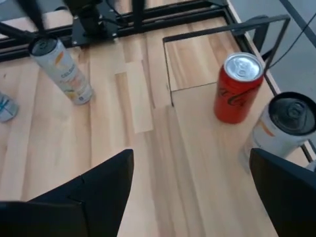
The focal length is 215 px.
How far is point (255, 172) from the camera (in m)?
0.100
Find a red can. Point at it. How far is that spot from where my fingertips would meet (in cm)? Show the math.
Where the fingertips would meet: pixel (195, 155), depth ~ 10.9 cm
Red can: pixel (236, 87), depth ~ 30.6 cm
Ahead = object depth - fingertip depth = 30.6 - 10.9 = 19.7 cm
Right of the fingertips ~ 7.9 cm
Down from the fingertips ~ -6.3 cm
Distance = sqrt(ahead**2 + right**2 + down**2) = sqrt(19.7**2 + 7.9**2 + (-6.3)**2) = 22.1 cm
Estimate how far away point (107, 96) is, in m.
0.506
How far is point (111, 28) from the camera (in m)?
0.586
